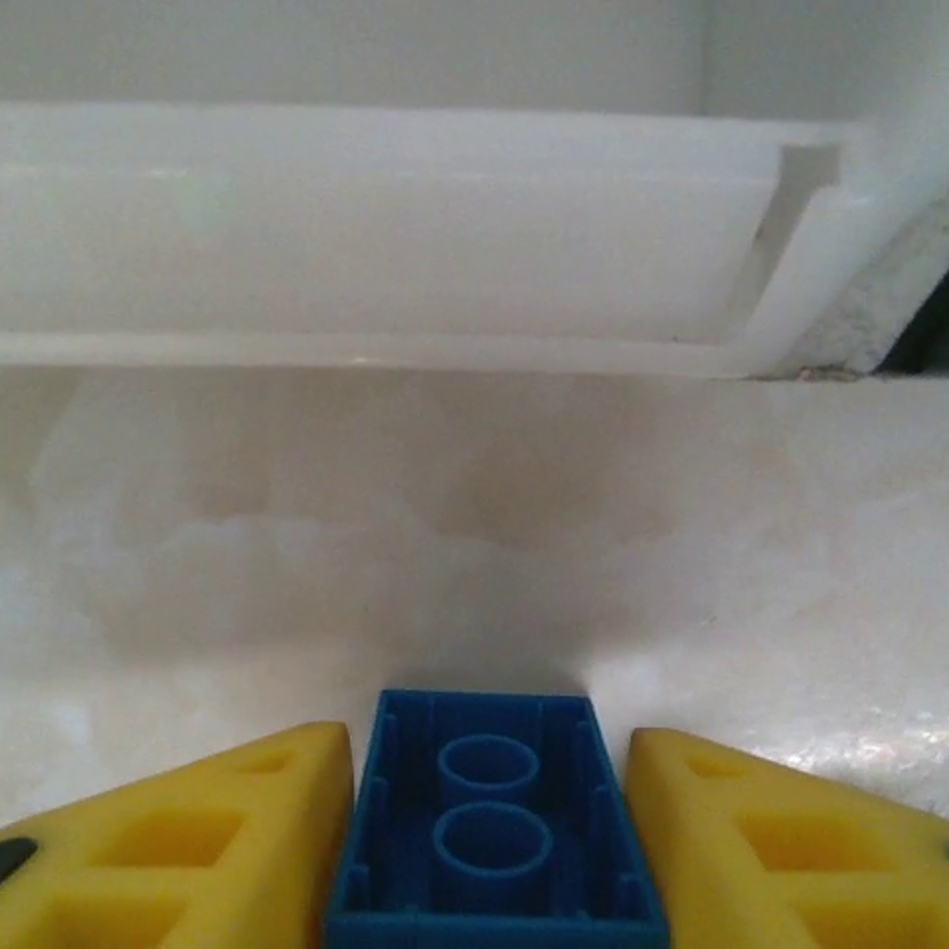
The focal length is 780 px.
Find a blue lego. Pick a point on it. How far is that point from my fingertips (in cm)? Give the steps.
Where the fingertips would meet: at (489, 764), depth ~ 9.4 cm
Blue lego: at (489, 839), depth ~ 8.4 cm
Forward = object depth - fingertip depth = 8.4 - 9.4 = -1.0 cm
Right of the fingertips ~ 0.0 cm
Down from the fingertips ~ 0.5 cm
Straight-line distance = sqrt(forward**2 + right**2 + down**2) = sqrt((-1.0)**2 + 0.0**2 + 0.5**2) = 1.1 cm
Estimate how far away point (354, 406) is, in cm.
10.9
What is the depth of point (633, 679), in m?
0.12
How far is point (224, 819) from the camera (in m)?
0.07
